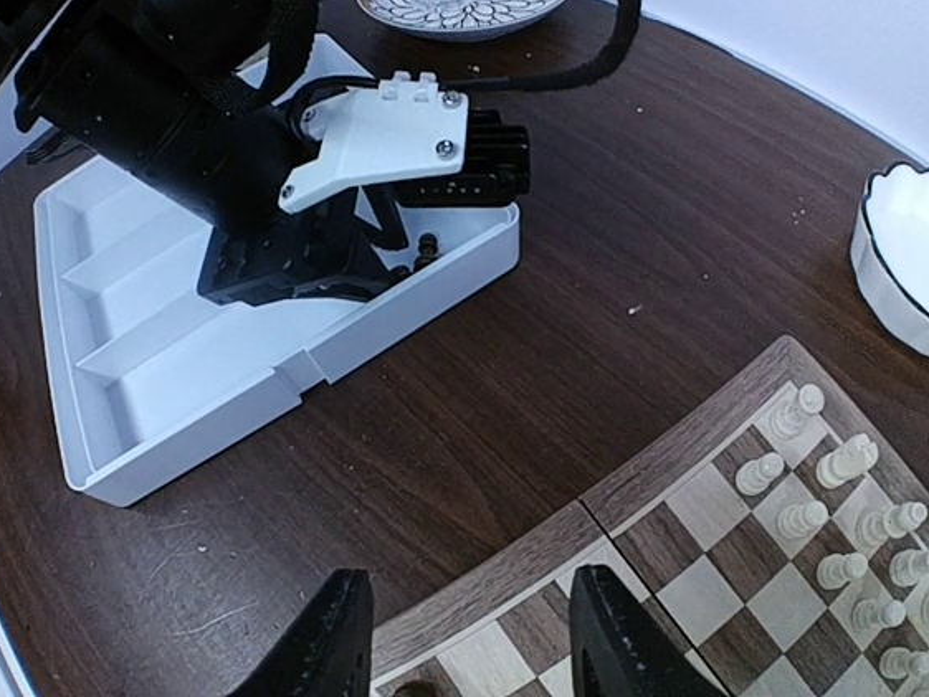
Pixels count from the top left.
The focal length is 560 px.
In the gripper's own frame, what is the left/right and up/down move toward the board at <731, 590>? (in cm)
Move 11.2 centimetres to the right and 10.7 centimetres down.
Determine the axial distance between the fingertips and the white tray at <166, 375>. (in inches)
It's 7.7 inches.
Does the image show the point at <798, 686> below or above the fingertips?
The point at <798, 686> appears below the fingertips in the image.
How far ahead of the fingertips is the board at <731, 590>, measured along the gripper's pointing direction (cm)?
Roughly 6.8 centimetres ahead of the tips.
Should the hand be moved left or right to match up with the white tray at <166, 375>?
Should be left.
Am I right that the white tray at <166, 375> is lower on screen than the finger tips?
No.
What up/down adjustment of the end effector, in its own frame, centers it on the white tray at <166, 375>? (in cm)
It's 7.9 centimetres down.
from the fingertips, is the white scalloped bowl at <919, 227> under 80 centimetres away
yes
